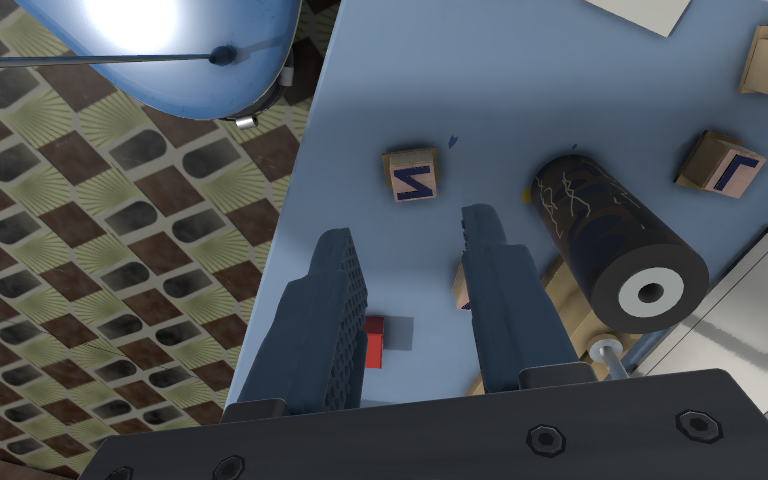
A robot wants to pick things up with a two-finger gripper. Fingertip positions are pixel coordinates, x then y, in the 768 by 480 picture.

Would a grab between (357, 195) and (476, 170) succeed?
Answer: Yes

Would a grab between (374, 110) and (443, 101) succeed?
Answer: No

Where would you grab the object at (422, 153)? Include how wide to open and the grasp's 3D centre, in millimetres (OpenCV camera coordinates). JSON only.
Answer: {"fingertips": [[406, 130], [415, 205]], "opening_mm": 43, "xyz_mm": [15, -38, 242]}

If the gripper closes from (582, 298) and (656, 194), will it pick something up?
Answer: Yes

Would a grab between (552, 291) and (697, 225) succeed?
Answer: Yes

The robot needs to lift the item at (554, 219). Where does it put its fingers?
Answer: [[551, 291], [688, 204]]

